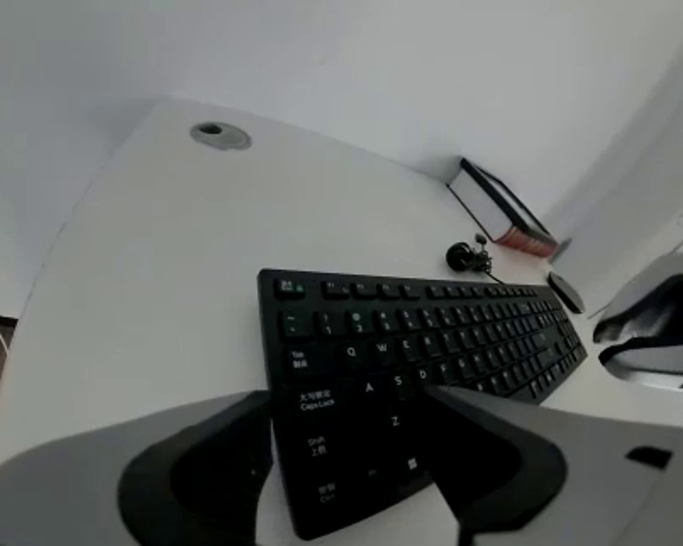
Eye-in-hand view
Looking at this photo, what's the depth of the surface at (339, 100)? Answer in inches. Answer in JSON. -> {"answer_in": 13.1}
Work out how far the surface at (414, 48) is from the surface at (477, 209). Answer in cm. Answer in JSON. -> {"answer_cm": 29.0}
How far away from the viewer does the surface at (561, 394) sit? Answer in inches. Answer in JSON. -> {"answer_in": 8.3}
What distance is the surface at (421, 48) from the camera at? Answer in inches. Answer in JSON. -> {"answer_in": 11.2}
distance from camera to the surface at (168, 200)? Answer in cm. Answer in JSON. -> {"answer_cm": 16.4}
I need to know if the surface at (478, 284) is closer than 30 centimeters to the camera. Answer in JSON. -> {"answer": true}
